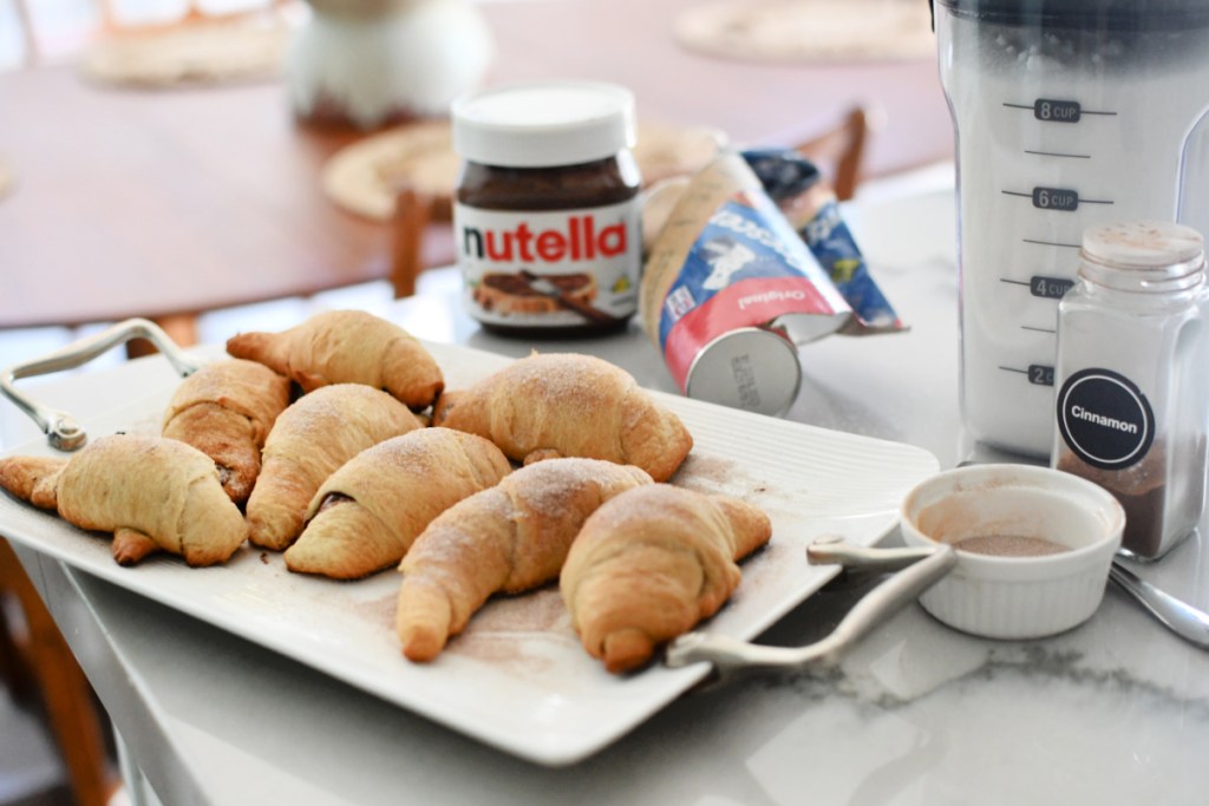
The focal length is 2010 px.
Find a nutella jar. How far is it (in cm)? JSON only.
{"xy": [549, 207], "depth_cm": 96.7}
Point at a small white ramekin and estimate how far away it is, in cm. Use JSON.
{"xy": [1017, 577], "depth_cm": 72.6}
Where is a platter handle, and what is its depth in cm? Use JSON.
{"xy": [843, 634], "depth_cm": 68.2}
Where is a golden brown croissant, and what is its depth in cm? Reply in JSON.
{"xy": [568, 413], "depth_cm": 81.2}
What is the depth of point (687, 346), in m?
0.913
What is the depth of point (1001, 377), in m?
0.857
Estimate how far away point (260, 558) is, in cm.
77.4
